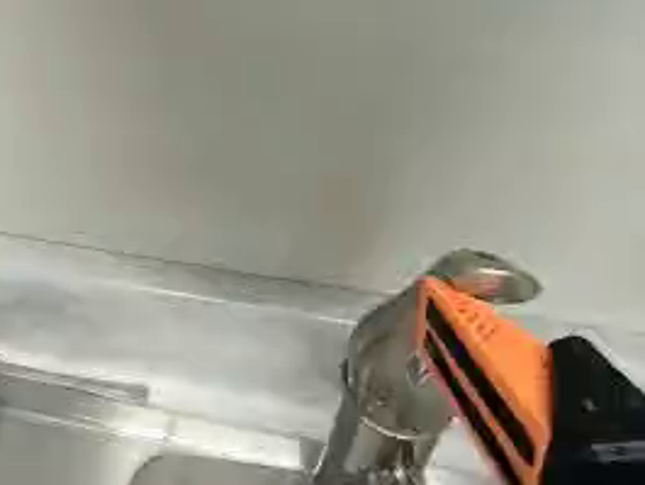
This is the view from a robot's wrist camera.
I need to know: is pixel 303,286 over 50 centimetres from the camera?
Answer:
No.
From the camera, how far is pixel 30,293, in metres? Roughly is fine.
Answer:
0.38 metres.
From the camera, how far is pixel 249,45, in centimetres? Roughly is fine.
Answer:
27 centimetres.
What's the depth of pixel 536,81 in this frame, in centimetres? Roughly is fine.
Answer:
28 centimetres.
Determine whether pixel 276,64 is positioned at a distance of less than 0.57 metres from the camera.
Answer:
Yes.
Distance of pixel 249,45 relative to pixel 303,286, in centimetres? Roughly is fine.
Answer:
17 centimetres.
